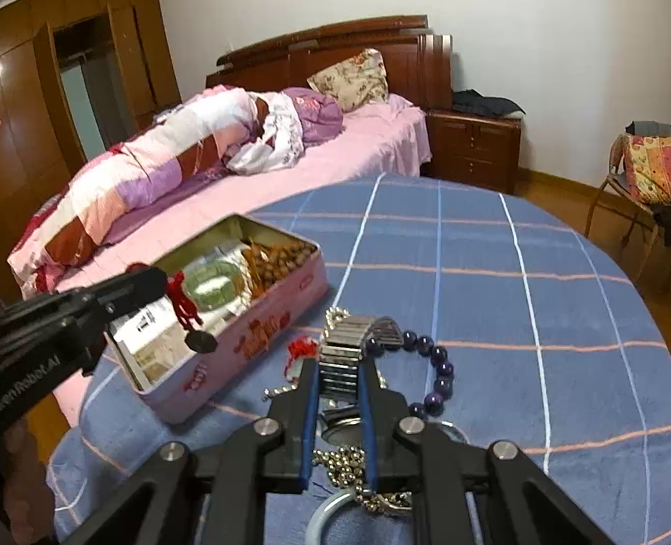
[request] Camera distance of the tin near (263, 342) in mm?
[reply] 245mm.
[request] I'd like to know the distance between the point at (367, 39) and the cloth near (494, 272). Measure in mm.
[reply] 1876mm.
[request] The watch near (343, 347) and the tin near (263, 342): distance in mm?
[reply] 147mm.
[request] What is the Euclidean distance between the point at (531, 219) and the point at (153, 59) in mm?
[reply] 3418mm.
